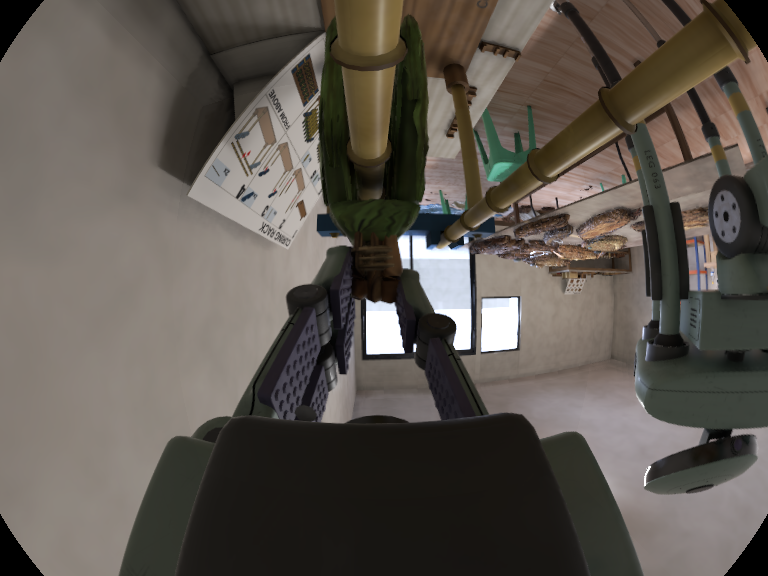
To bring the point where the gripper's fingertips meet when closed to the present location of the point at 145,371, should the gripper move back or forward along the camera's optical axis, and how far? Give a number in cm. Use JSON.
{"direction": "forward", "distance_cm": 7.7}

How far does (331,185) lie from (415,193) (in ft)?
0.139

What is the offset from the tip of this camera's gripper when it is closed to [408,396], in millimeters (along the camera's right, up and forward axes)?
(343, -1490, 3358)

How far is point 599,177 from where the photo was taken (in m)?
1.931

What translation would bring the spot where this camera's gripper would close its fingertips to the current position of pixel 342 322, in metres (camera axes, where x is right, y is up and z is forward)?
(-0.011, -0.008, -0.029)

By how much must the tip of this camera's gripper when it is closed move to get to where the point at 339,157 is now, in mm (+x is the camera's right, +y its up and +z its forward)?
(-17, 71, -10)

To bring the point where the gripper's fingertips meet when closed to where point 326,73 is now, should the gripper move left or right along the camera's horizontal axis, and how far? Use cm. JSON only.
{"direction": "left", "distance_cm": 2.9}

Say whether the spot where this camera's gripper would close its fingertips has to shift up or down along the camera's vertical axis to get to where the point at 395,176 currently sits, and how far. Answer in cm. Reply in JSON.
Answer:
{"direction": "up", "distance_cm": 6.5}

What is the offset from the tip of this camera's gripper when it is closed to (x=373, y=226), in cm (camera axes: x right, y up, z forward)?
(0.0, 3.6, -0.2)

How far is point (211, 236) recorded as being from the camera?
371mm

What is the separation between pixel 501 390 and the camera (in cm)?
342.2

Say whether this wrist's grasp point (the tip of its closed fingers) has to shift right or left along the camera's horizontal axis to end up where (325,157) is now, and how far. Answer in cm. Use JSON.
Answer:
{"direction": "left", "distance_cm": 2.5}

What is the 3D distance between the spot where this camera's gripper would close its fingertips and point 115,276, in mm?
271

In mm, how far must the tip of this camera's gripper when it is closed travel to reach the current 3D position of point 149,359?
292

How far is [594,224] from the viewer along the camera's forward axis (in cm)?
109.9

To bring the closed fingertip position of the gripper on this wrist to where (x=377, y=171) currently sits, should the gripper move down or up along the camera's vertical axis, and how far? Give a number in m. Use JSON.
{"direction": "up", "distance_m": 0.064}

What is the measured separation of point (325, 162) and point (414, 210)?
0.052 m

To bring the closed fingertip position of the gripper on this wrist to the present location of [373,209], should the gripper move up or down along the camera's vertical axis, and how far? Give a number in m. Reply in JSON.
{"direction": "up", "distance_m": 0.045}

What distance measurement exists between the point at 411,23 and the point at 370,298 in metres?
0.196

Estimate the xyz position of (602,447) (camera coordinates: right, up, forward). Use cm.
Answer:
(196.2, -143.2, 153.5)
